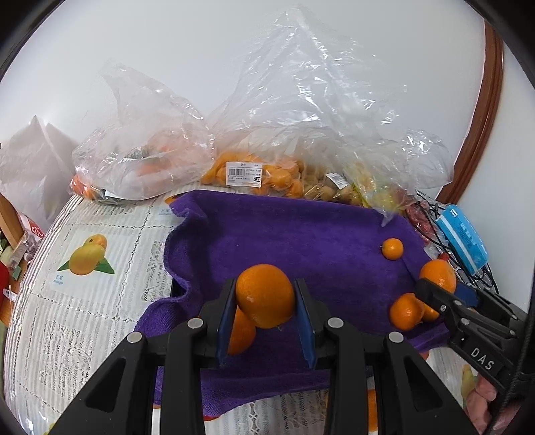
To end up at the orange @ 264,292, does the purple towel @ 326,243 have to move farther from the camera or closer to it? Closer
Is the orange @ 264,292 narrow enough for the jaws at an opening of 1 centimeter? No
